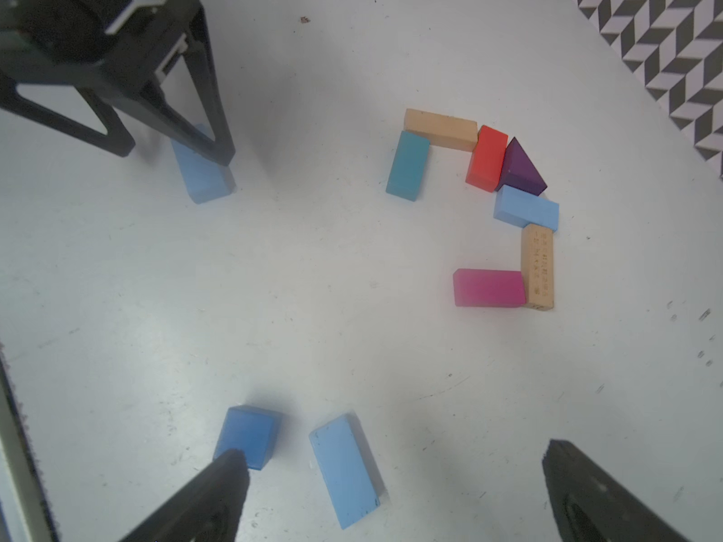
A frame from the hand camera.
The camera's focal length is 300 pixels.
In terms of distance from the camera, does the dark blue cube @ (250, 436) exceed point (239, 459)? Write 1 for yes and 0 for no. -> 1
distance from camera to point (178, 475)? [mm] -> Point (178, 475) is at a depth of 194 millimetres.
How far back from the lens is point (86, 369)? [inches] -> Point (86, 369) is at a depth of 8.0 inches.
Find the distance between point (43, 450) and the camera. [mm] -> From the viewpoint of this photo, point (43, 450) is 187 millimetres away.
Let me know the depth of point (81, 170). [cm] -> Point (81, 170) sits 24.2 centimetres from the camera.
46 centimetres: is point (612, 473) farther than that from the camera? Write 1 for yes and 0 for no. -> 0
